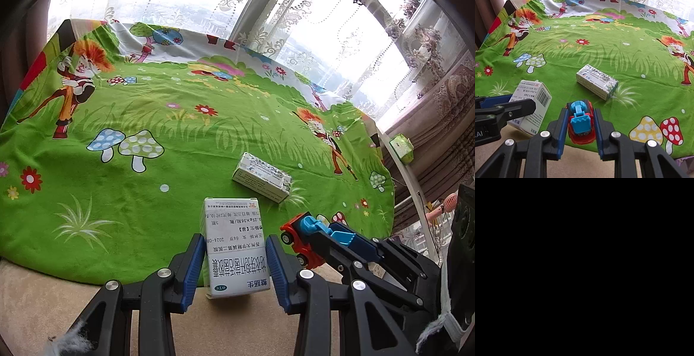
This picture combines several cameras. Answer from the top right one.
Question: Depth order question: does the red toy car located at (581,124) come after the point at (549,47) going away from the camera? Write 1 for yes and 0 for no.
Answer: 0

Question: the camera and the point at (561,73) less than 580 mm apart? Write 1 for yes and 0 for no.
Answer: 1

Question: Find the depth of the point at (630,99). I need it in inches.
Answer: 8.3 in or so.

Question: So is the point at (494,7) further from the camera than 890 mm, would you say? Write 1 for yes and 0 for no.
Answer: 0

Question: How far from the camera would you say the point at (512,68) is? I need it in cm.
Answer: It's roughly 26.3 cm from the lens.

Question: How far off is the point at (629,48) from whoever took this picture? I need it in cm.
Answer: Estimated at 30.2 cm.

